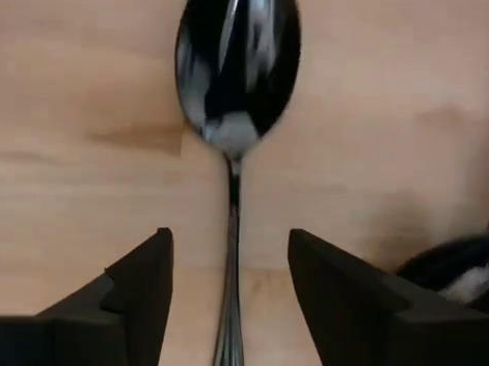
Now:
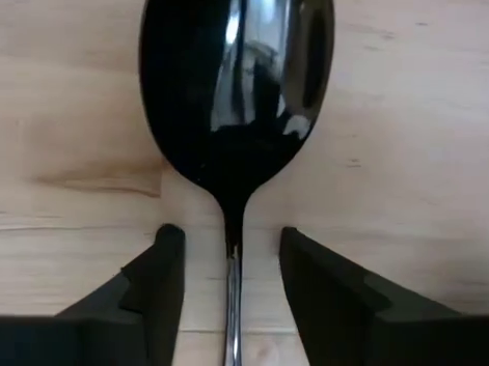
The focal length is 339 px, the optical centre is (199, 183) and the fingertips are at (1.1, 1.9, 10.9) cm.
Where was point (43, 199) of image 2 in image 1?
[91, 154]
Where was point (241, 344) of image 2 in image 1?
[238, 291]
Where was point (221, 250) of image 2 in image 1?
[224, 200]
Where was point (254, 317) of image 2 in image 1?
[248, 255]
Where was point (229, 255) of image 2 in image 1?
[230, 209]
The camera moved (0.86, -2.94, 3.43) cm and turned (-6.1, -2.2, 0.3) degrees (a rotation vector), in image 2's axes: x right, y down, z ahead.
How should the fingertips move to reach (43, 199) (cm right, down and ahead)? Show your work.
In image 1: (91, 154)
Lens distortion: small
Without the rotation = (91, 154) rotated by (6.1, 2.2, -0.3) degrees = (103, 118)
Shift in y = 118 - 199 = -81 px
Pixels from centre = 118 - 183 = -65 px
Depth = (focal length * move down - pixels from centre * move ahead) / shift = (339 * (-2.94) - (-65) * 3.43) / (-81) = (-996.66 - (-222.95)) / (-81) = -773.71 / (-81) = 9.6 cm
Right of the camera = (x - centre x) * depth / focal length = (43 - 199) * 9.6 / 339 = -4.4 cm
Down from the camera = (y - centre y) * depth / focal length = (199 - 183) * 9.6 / 339 = 0.5 cm
From the fingertips = (right, down, depth) - fingertips = (-4.4, 0.5, 9.6) - (1.1, 1.9, 10.9) = (-5.5, -1.4, -1.3) cm
Between the fingers? no
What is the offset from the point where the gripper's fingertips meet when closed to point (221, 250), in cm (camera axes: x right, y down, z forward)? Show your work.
In image 1: (224, 200)
Lens distortion: small
Without the rotation = (224, 200) rotated by (6.1, 2.2, -0.3) degrees = (237, 164)
Shift in y = 164 - 250 = -86 px
Pixels from centre = 164 - 183 = -19 px
Depth = (focal length * move down - pixels from centre * move ahead) / shift = (339 * (-2.94) - (-19) * 3.43) / (-86) = (-996.66 - (-65.17)) / (-86) = -931.49 / (-86) = 10.8 cm
Right of the camera = (x - centre x) * depth / focal length = (221 - 199) * 10.8 / 339 = 0.7 cm
Down from the camera = (y - centre y) * depth / focal length = (250 - 183) * 10.8 / 339 = 2.1 cm
From the fingertips = (right, down, depth) - fingertips = (0.7, 2.1, 10.8) - (1.1, 1.9, 10.9) = (-0.4, 0.2, -0.1) cm
Between the fingers? yes
